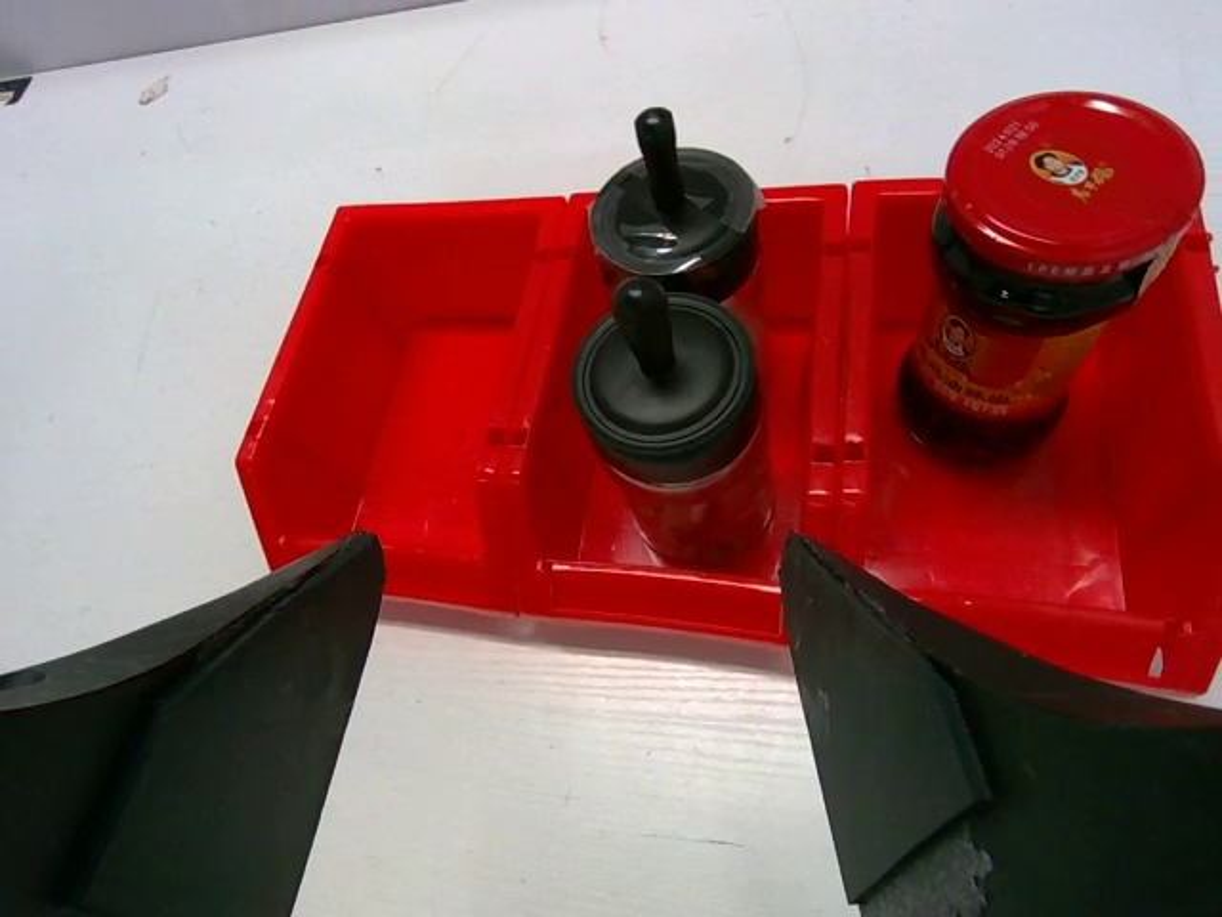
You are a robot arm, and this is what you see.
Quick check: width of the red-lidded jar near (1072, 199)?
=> 6.0 cm
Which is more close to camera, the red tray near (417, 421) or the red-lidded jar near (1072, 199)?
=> the red-lidded jar
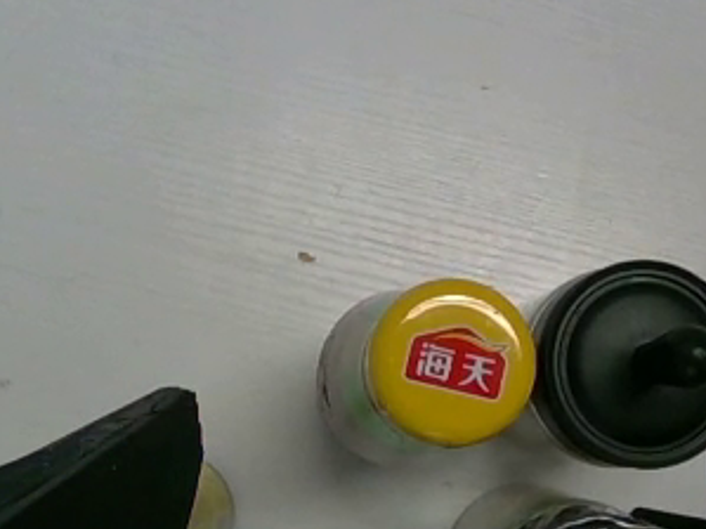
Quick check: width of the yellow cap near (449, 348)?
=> 3.2 cm
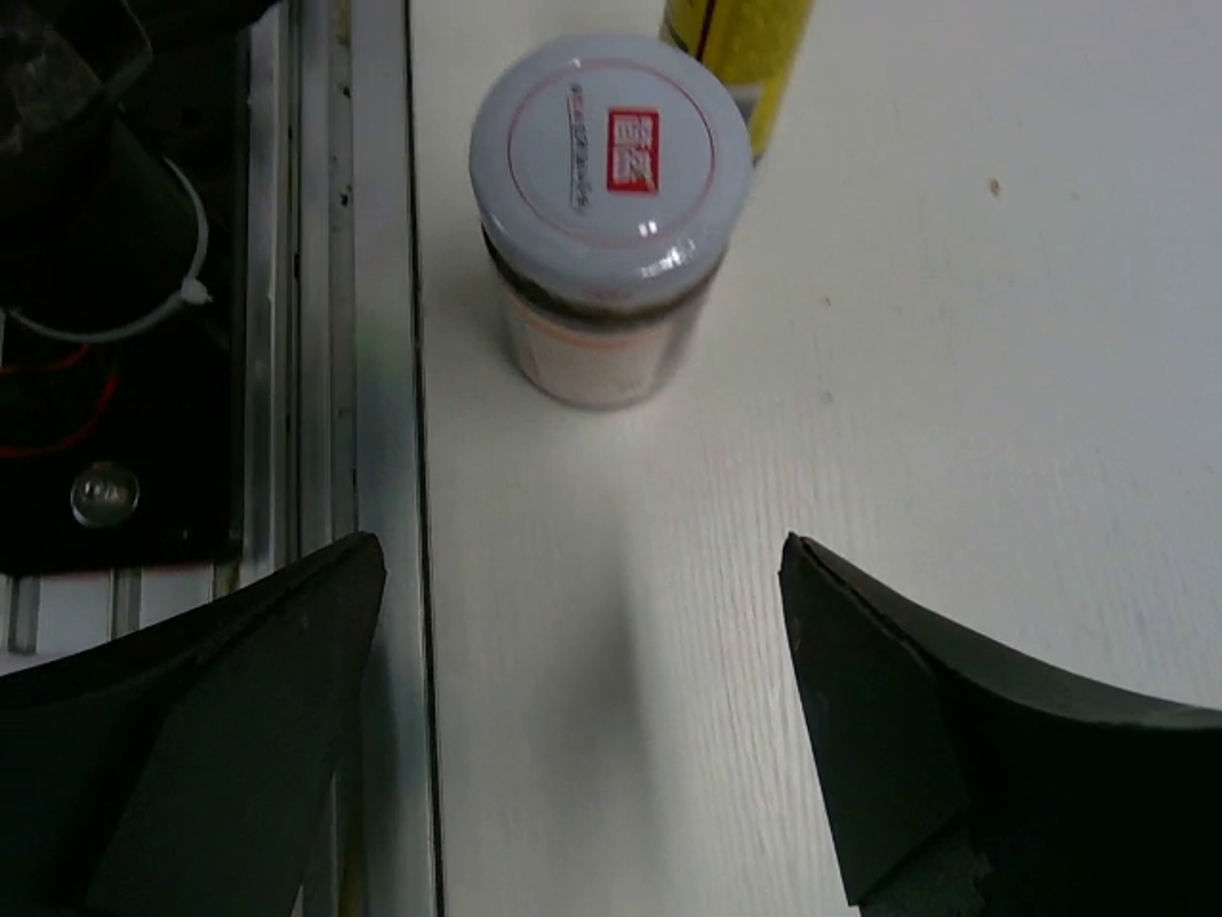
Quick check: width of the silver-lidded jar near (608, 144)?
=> 5.7 cm
